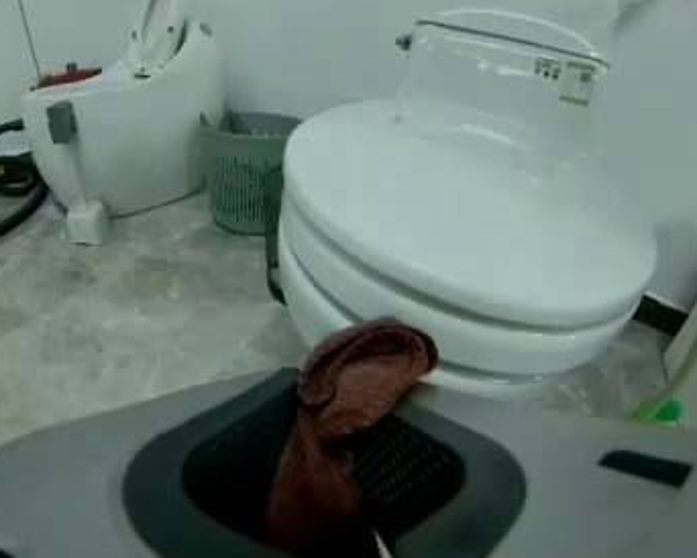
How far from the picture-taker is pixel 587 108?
415 millimetres

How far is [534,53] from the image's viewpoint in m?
0.420

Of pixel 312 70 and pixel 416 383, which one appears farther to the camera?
pixel 312 70

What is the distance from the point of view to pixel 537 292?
13.4 centimetres

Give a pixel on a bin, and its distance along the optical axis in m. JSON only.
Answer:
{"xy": [249, 170], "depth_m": 0.736}

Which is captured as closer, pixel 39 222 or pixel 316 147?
pixel 316 147

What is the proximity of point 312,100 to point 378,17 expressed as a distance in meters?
0.366

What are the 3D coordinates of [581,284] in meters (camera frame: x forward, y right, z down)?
(0.142, 0.119, 0.007)

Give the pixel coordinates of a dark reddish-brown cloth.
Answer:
(345, 404)

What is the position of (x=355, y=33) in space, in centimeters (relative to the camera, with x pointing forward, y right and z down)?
(78.2, 4.2, -76.6)

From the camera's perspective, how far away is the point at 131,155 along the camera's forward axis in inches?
27.48

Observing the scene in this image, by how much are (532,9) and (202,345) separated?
1141 millimetres

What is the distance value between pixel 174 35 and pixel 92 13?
0.800 metres

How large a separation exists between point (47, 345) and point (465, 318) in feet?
2.463

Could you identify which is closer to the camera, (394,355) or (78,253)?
(394,355)

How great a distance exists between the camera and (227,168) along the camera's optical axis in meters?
0.738

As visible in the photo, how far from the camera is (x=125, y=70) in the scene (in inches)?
30.16

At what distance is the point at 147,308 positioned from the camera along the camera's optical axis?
0.606 m

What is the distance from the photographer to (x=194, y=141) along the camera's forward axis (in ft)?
2.701
